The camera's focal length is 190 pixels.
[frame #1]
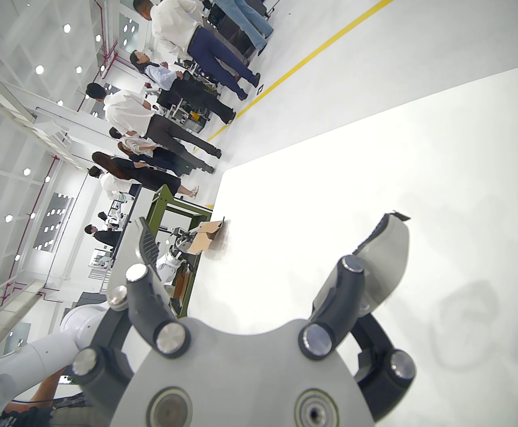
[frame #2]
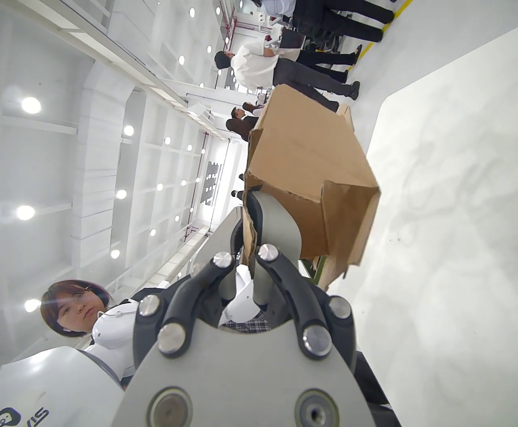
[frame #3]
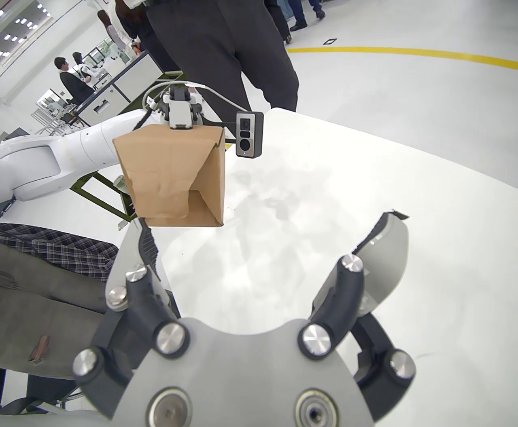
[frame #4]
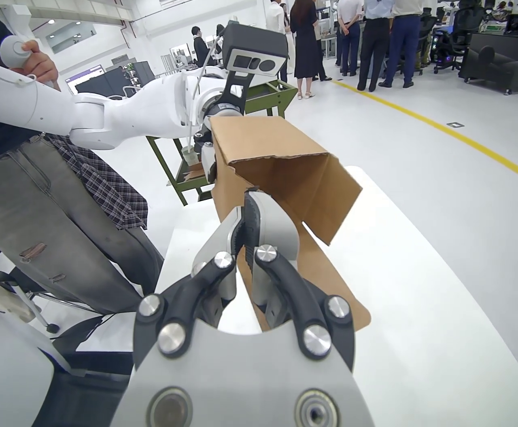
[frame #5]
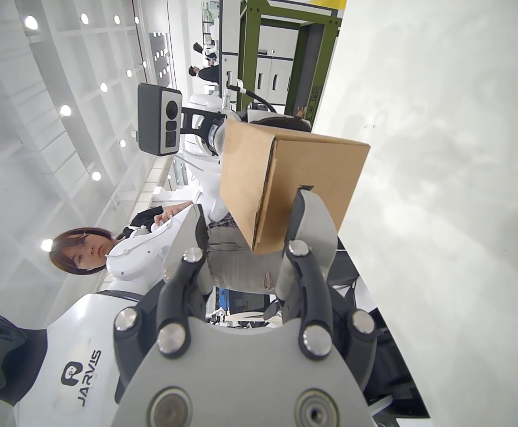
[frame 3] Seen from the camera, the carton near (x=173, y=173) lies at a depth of 0.15 meters.
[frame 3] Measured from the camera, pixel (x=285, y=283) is 0.36 meters away.
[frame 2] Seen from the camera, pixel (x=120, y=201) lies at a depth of 4.69 meters.
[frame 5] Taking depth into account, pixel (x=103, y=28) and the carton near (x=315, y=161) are 6.89 meters apart.
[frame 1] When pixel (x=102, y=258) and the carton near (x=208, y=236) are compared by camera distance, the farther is pixel (x=102, y=258).
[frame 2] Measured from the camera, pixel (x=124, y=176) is 4.70 meters away.
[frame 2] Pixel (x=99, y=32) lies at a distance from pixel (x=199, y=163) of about 4.35 meters.
